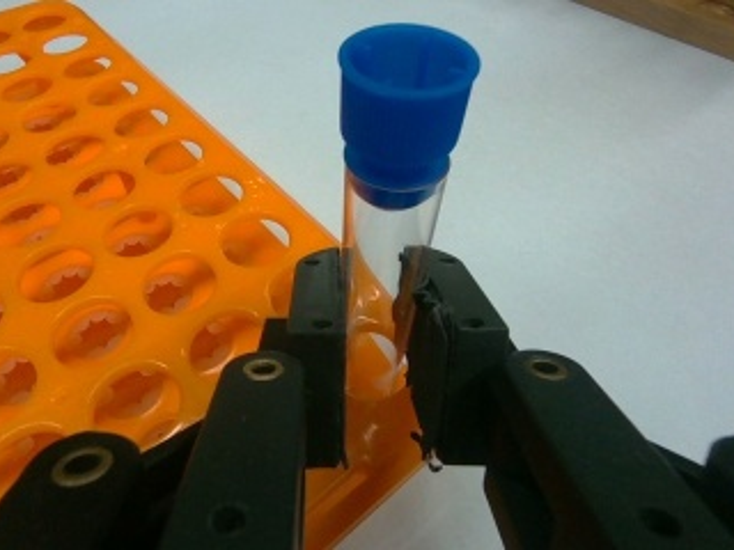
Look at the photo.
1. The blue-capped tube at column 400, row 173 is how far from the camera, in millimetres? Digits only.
54
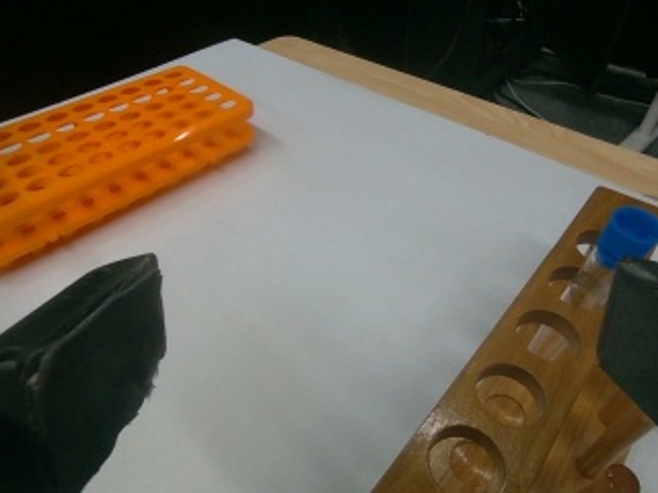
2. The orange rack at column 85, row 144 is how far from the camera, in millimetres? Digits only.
348
